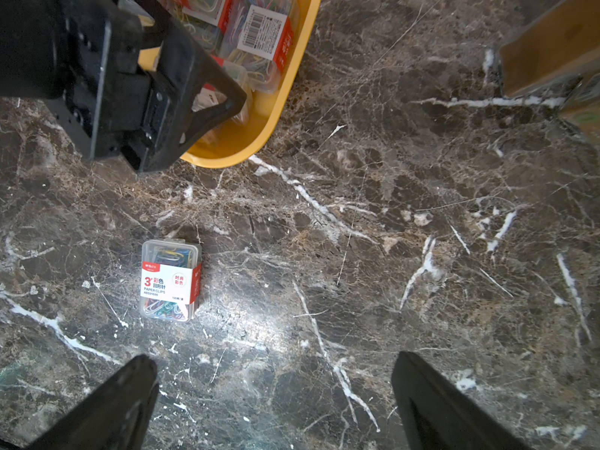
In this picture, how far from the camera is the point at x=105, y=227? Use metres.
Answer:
0.240m
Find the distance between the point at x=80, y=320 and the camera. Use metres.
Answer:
0.252m
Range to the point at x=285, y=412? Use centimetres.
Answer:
26.9cm
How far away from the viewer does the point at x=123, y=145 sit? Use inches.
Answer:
5.0in
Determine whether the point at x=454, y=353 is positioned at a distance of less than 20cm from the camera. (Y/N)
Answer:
N
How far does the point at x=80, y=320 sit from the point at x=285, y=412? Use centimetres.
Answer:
24.2cm
